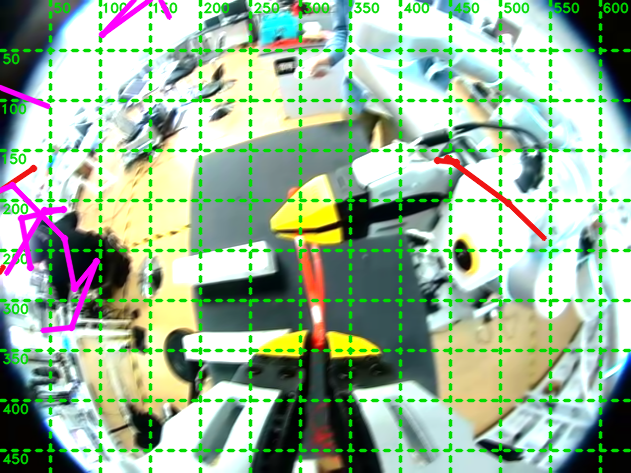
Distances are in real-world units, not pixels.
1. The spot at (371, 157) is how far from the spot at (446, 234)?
0.081 m
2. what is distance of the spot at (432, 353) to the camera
0.501 m
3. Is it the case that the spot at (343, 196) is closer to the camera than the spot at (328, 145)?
Yes
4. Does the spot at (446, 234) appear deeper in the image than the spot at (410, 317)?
No
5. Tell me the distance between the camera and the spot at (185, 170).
1.627 m
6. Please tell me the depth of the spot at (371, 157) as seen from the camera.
0.116 m
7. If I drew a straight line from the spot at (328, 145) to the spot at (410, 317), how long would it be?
0.637 m
